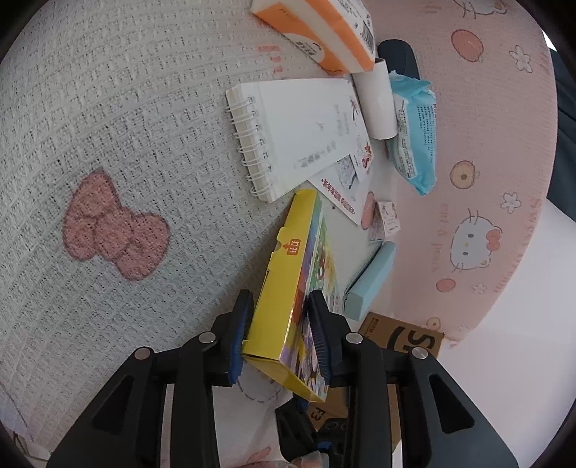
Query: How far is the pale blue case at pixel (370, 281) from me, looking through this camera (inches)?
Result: 12.1 inches
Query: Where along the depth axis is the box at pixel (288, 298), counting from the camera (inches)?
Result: 3.8 inches
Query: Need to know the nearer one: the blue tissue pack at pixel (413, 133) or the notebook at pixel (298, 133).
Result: the notebook
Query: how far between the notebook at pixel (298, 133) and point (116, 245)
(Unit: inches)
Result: 4.9 inches
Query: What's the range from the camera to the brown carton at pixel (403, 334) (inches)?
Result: 15.4 inches
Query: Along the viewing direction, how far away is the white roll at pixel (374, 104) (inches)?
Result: 7.9 inches
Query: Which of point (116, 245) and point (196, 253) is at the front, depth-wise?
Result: point (116, 245)
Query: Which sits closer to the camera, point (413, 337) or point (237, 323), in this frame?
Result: point (237, 323)
